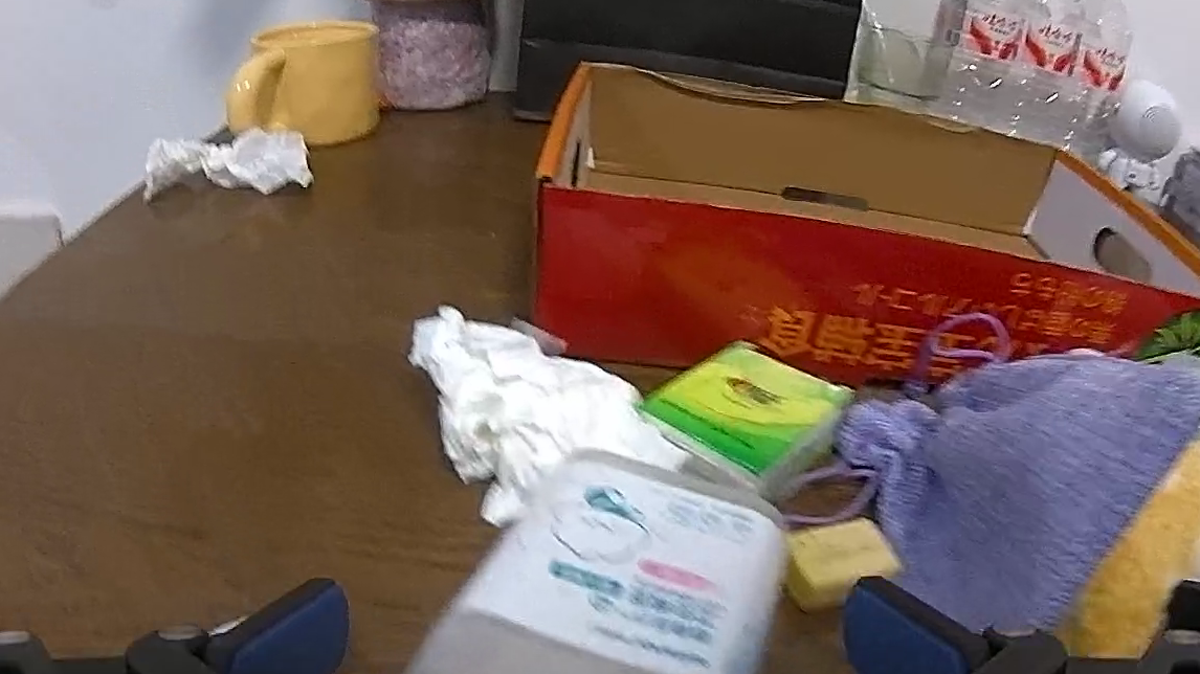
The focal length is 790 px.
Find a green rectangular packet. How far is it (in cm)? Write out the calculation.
Pixel: (743, 403)
Edge pixels: (674, 377), (830, 448)
Apparent size = sqrt((830 - 674)^2 + (448 - 377)^2) = 171 px
Physical size ≈ 5.7 cm
Depth = focal length * physical size / apparent size = 790 * 5.7 / 171 = 26.3 cm
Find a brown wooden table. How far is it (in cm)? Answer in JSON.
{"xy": [131, 425], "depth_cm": 24.8}
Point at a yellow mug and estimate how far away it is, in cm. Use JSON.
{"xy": [307, 80], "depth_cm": 47.5}
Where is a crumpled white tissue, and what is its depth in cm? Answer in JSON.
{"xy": [517, 403], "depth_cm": 23.0}
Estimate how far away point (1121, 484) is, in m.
0.143
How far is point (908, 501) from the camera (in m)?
0.222
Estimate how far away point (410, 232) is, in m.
0.393
